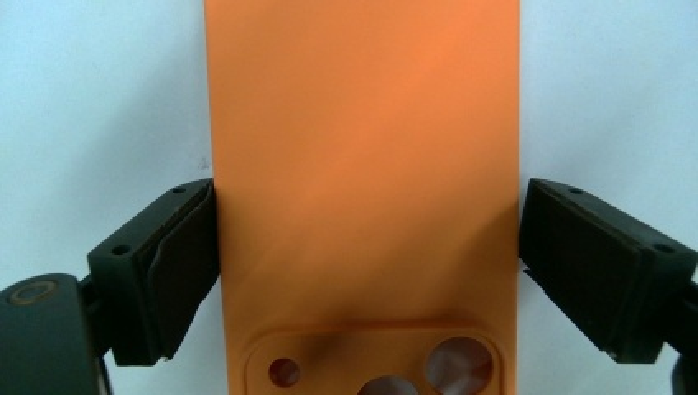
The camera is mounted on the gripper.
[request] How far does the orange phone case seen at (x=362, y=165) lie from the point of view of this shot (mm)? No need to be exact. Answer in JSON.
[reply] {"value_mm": 81}
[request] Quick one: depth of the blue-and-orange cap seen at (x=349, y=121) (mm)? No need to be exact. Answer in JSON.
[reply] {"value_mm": null}
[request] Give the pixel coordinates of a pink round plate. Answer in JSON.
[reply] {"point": null}
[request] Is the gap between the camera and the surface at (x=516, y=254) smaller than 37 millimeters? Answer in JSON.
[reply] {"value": false}
